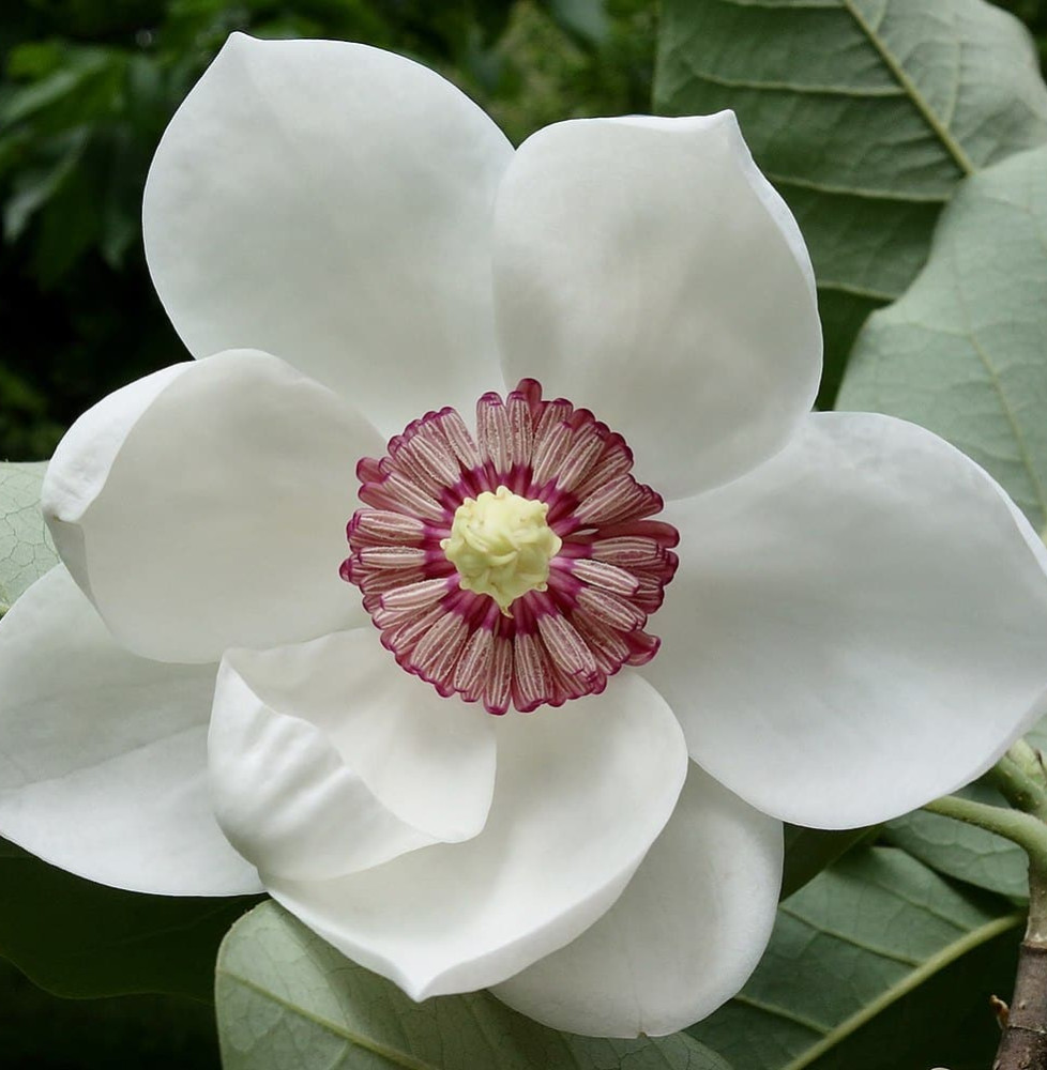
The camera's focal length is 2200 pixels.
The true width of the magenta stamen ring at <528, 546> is 3 cm.
